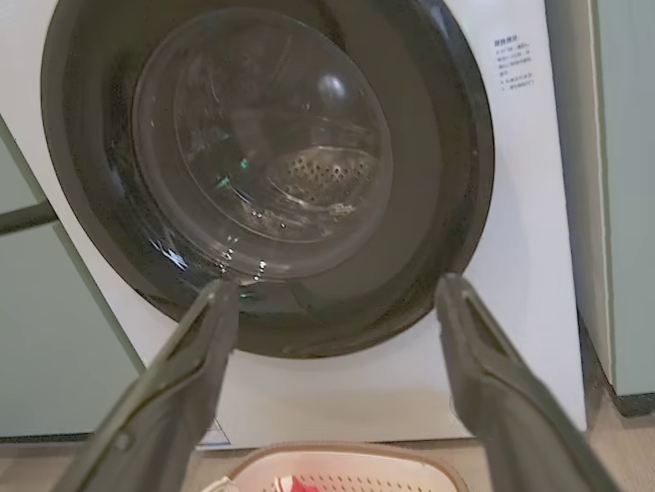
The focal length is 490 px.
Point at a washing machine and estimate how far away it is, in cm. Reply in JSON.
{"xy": [252, 25], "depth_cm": 48.5}
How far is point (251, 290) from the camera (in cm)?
60.2
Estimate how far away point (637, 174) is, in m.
0.472
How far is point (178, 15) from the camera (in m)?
0.477
